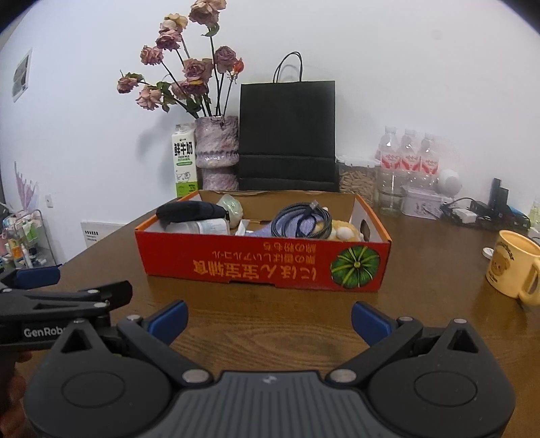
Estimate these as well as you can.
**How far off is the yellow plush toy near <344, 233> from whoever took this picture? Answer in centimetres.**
Somewhere near 34.4 centimetres.

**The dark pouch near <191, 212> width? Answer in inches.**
The dark pouch near <191, 212>: about 1.2 inches.

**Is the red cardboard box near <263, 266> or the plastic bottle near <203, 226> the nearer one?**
Closer: the red cardboard box

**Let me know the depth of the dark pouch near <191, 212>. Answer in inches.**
13.3 inches, roughly.

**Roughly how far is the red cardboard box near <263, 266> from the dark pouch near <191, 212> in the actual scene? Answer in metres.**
Approximately 0.131 metres.

